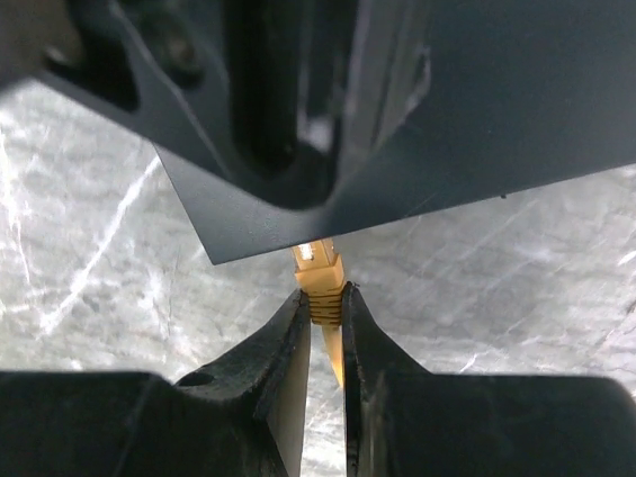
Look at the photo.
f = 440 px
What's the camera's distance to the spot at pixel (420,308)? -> It's 15 cm away.
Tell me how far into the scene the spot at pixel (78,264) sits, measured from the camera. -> Looks like 18 cm.
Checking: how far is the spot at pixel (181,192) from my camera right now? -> Somewhere near 12 cm.
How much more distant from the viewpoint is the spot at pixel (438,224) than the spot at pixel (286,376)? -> Estimated 5 cm.
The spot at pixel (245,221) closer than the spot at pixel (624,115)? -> No.
